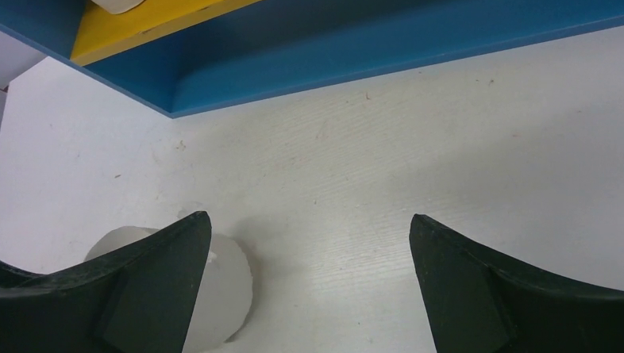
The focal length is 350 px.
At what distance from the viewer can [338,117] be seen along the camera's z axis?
35.5 centimetres

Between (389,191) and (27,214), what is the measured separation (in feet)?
2.056

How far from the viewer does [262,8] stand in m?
0.443

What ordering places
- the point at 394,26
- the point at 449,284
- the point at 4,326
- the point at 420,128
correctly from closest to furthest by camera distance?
the point at 4,326
the point at 449,284
the point at 420,128
the point at 394,26

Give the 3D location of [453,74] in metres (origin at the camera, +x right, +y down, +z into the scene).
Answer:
(0.129, -0.092, 0.310)

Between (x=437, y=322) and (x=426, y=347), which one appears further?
(x=426, y=347)

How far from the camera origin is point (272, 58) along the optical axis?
0.409 metres

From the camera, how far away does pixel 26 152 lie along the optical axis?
25.73 inches

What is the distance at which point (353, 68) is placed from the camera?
0.352 meters

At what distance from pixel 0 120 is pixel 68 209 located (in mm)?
451

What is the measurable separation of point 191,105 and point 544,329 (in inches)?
17.91

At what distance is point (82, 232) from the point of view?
0.503 metres

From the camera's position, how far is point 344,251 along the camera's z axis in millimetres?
313

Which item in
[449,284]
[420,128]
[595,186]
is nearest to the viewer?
[449,284]

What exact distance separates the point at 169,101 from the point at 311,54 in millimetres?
212

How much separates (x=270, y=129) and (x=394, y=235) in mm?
185

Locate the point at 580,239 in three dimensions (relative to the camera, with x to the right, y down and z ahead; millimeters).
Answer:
(188, 44, 236)

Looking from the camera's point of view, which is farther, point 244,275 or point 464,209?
point 244,275

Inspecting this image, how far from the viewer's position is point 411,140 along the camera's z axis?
312mm

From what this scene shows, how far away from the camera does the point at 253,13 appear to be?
17.60 inches

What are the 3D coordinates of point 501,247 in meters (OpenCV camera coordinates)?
(0.143, 0.053, 0.256)

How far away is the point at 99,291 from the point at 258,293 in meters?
0.283

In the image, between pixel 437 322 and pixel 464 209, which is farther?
pixel 464 209
